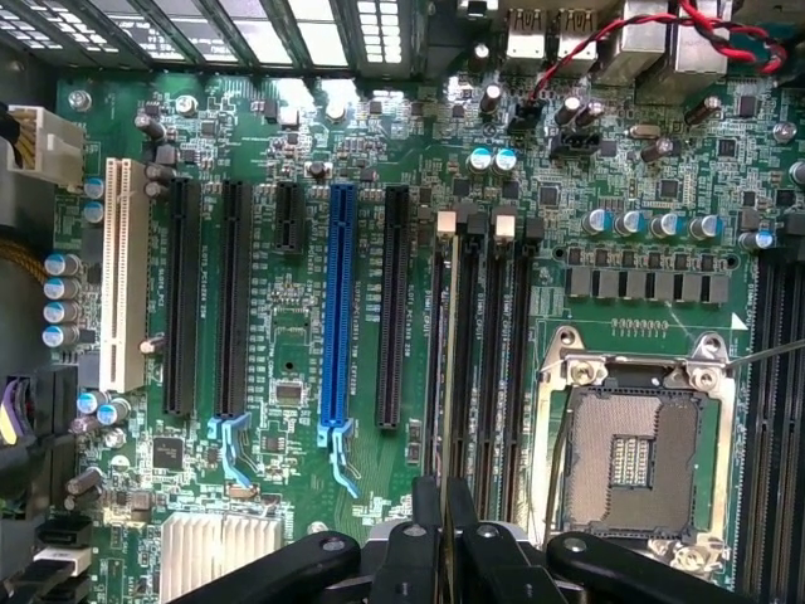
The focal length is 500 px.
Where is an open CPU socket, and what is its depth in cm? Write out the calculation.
Location: (629, 441)
Opposite edges: (532, 447), (733, 455)
Size in the image = sqrt((733 - 532)^2 + (455 - 447)^2) = 201 px
Real size ≈ 7.9 cm
Depth = focal length * real size / size in the image = 500 * 7.9 / 201 = 19.7 cm
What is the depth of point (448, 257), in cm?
18.9
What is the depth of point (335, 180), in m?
0.19
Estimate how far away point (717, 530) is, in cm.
19.2
